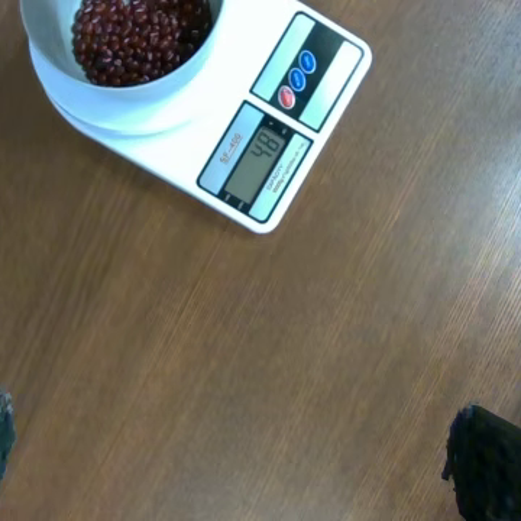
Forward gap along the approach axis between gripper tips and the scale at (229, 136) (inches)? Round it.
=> 10 in
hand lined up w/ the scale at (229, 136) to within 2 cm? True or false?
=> true
